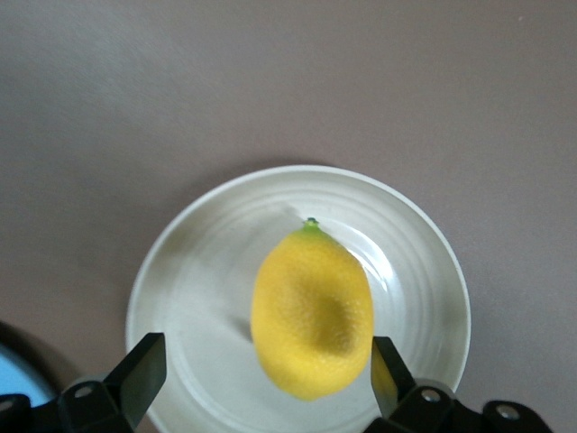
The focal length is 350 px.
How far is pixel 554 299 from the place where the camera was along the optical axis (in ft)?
0.768

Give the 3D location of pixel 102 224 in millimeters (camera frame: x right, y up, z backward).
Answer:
(-114, -2, -209)

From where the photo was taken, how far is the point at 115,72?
0.197 metres

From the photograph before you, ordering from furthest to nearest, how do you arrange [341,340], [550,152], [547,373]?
[547,373] > [550,152] > [341,340]

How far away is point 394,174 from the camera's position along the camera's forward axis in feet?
0.707

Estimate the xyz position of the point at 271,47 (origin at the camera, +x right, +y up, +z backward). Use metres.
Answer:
(-0.011, 0.100, -0.201)

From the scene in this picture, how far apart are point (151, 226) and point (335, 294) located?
120 mm

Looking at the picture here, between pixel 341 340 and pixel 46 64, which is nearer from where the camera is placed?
pixel 341 340

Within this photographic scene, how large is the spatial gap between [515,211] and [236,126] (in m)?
0.184

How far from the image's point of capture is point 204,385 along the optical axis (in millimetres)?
216

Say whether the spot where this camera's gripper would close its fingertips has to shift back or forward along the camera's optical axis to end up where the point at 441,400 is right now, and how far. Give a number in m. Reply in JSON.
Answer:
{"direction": "back", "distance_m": 0.062}

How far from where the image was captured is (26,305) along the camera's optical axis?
21.1 cm

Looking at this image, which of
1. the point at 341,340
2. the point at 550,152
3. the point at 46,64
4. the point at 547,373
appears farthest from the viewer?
the point at 547,373

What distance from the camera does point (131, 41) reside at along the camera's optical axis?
0.195 m

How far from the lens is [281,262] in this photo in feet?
0.568

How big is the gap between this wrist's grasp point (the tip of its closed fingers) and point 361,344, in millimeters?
44

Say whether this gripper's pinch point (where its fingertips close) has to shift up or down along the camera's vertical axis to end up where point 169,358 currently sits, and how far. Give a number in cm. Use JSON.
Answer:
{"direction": "down", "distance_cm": 2.1}

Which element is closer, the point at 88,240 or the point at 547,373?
the point at 88,240

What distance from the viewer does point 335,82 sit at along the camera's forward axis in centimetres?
20.6

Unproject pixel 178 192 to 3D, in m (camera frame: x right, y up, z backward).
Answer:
(-0.068, 0.017, -0.209)

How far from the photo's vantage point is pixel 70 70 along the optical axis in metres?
0.195

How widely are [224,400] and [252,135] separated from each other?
165 mm

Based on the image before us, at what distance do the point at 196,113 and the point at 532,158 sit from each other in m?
0.210

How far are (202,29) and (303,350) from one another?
181mm

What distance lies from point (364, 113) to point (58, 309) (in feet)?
0.730

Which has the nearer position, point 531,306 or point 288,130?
point 288,130

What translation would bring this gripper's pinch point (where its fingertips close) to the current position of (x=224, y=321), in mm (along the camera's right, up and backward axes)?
(-30, 0, -49)
